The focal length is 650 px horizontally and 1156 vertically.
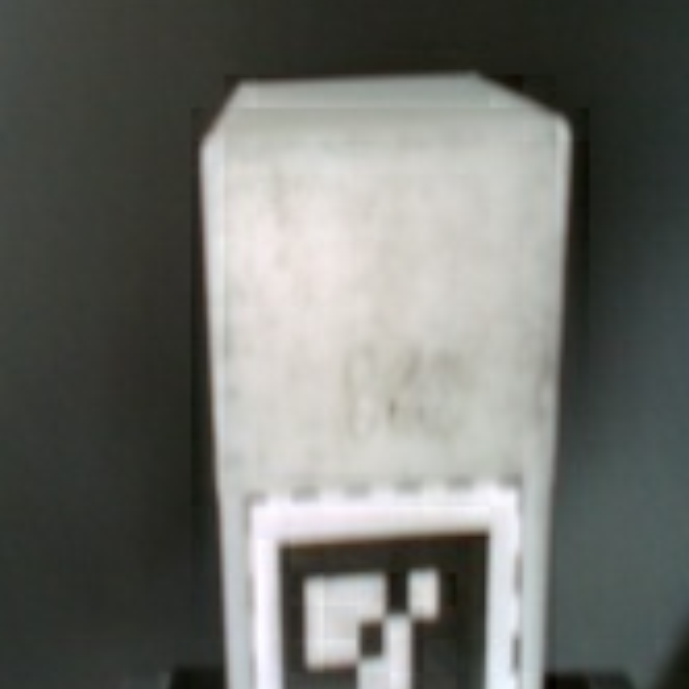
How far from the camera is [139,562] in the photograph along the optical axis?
0.341ft

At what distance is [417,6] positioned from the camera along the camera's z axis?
97 mm

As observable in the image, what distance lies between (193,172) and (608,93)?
63 millimetres

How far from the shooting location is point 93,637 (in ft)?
0.34

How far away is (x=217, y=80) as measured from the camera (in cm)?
9.6

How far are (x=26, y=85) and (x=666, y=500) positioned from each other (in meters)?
0.11

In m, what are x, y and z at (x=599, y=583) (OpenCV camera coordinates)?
(0.043, 0.023, 0.112)

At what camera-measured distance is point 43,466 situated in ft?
0.32

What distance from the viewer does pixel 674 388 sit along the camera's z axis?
10.8cm

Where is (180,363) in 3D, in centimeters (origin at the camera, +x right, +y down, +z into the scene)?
(-2.5, 0.2, 10.1)

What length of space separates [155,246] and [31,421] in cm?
2.4

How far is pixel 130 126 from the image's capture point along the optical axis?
0.10 m

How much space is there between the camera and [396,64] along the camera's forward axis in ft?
0.32

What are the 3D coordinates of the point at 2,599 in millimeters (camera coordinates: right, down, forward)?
(-53, 22, 100)

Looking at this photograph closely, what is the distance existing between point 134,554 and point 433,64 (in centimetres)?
6.3

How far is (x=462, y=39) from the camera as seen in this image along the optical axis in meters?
0.10
